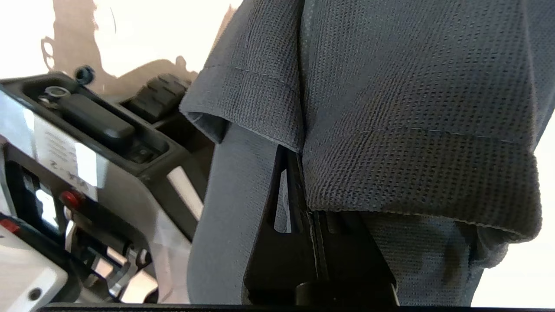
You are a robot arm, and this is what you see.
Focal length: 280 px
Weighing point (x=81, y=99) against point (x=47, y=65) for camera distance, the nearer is point (x=81, y=99).
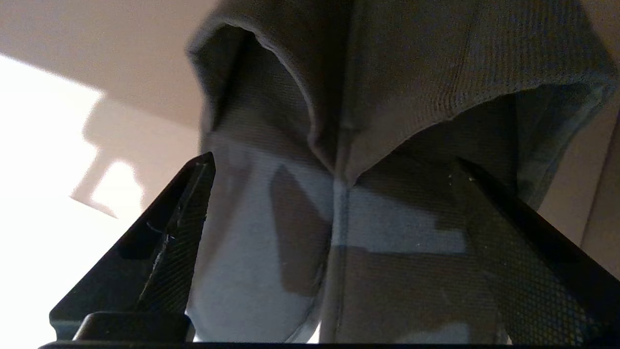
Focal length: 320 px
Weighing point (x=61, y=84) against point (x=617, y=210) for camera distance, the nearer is point (x=617, y=210).
